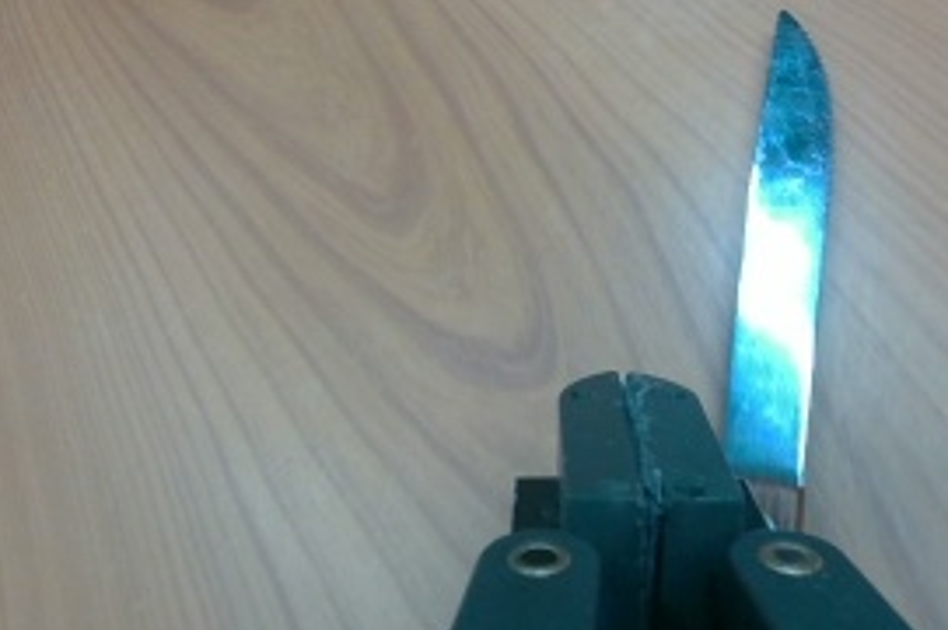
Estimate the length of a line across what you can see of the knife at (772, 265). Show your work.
Real span ≈ 1.4 cm
Edges: (742, 263), (819, 270)
Apparent span = √((819 − 742)² + (270 − 263)²) = 77 px
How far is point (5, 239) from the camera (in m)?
0.174
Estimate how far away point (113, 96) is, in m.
0.189
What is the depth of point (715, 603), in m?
0.073
